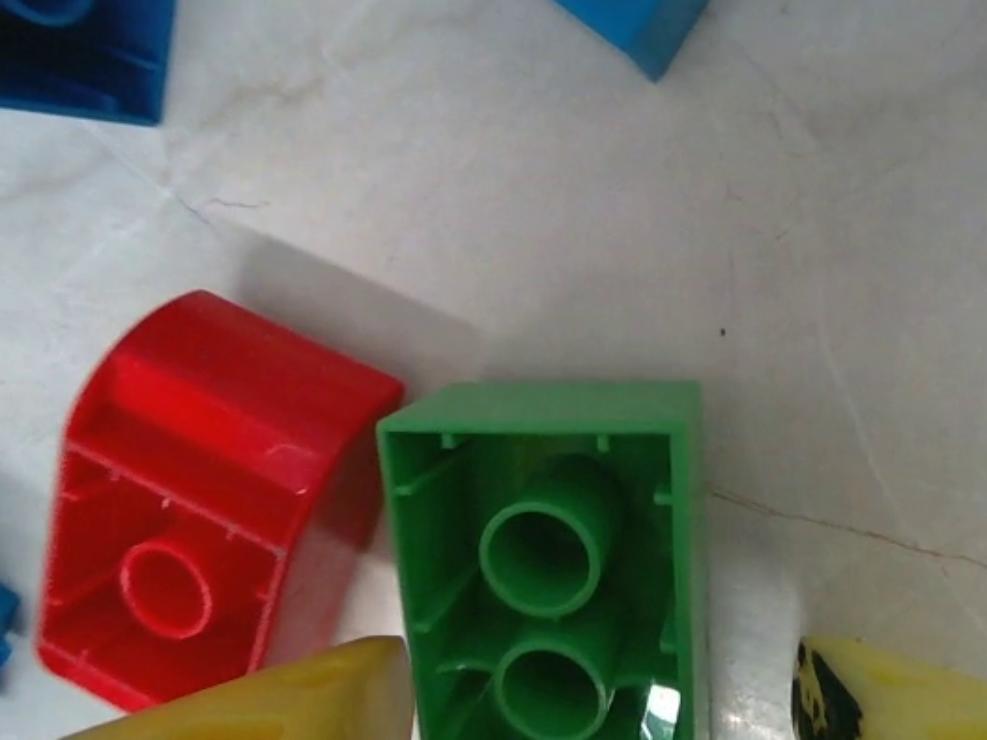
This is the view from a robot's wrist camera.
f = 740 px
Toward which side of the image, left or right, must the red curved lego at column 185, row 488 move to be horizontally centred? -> right
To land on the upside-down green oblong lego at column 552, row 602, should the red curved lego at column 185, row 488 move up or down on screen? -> down
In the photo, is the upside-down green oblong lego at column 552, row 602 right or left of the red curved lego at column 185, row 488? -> right
